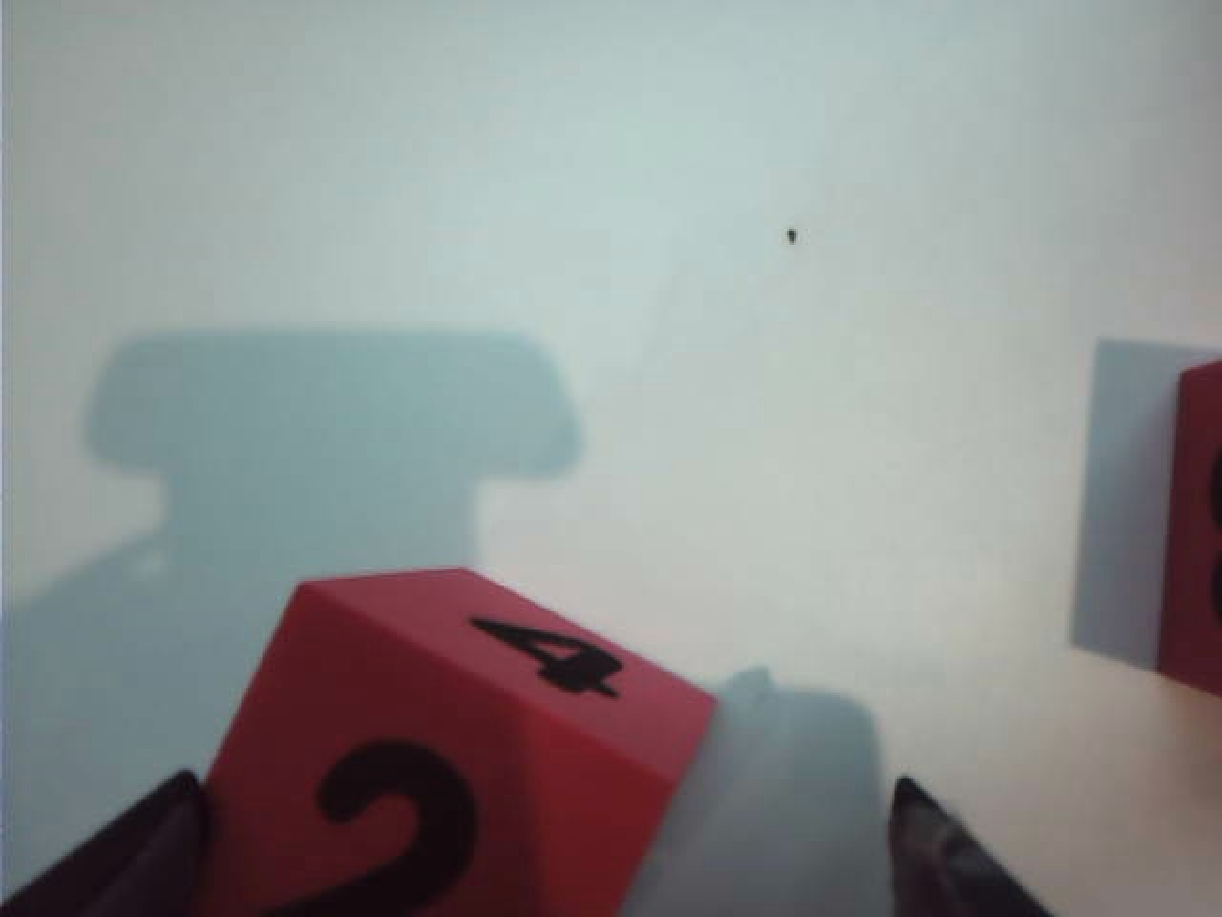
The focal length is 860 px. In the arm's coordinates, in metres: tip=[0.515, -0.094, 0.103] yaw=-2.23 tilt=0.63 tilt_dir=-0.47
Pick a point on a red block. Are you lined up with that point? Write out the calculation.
Red block: pixel (440, 749)
Where the gripper would land if lowered vertically: (548, 800)
Error right in the picture ≈ -0.012 m
Error up in the picture ≈ 0.006 m
Picture right, in the arm's axes = (cos(yaw), sin(yaw)) = (cos(-2.23), sin(-2.23)) = (-0.612, -0.790)
Picture up, in the arm's axes = (-sin(yaw), cos(yaw)) = (0.790, -0.612)
Move = error right · picture right + error up · picture up = -0.012 · (-0.612, -0.790) + 0.006 · (0.790, -0.612) = (0.012, 0.006) m
New position = tip + move = (0.515, -0.094) + (0.012, 0.006) = (0.527, -0.088) m
Distance to move = √(0.012² + 0.006²) = 0.013 m
Lined up (within 0.02 m)? 0.013 < 0.02, so yes
